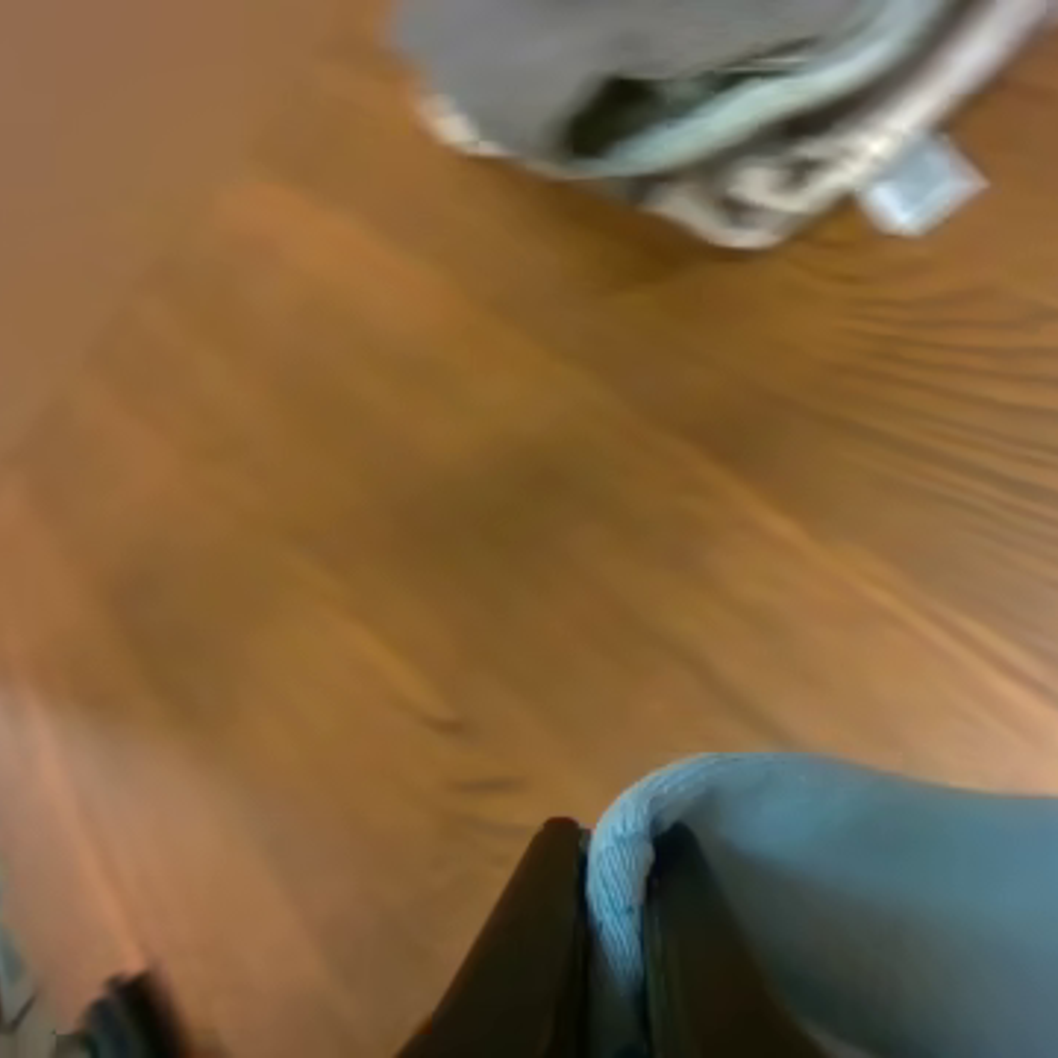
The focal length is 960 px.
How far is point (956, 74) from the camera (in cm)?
40.6
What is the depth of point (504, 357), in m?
0.50
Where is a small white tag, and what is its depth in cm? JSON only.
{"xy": [930, 180], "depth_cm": 41.1}
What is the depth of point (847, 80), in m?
0.39
